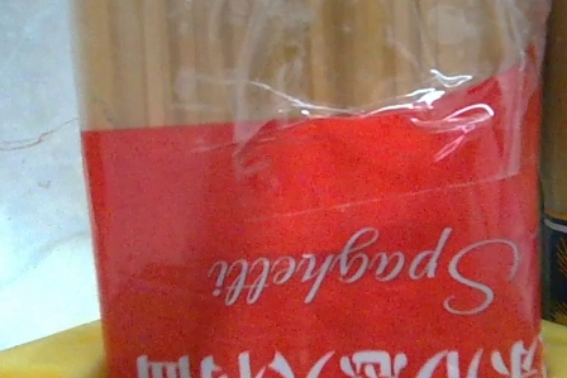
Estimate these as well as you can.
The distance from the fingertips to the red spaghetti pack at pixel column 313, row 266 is 0.042 metres.
